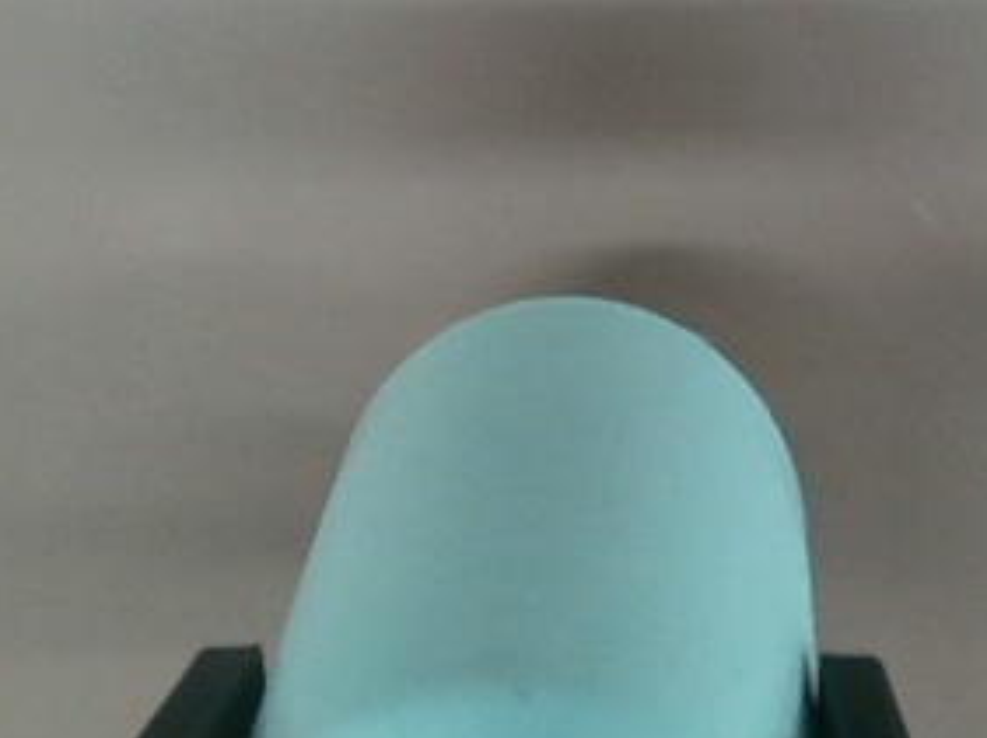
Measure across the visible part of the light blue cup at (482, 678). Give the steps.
True span ≈ 5.4 cm
Edge pixels: (274, 678), (810, 678)
Span in pixels = 810 - 274 = 536 px
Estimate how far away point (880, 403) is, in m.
0.262
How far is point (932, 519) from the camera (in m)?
0.268
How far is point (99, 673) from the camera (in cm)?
27.9
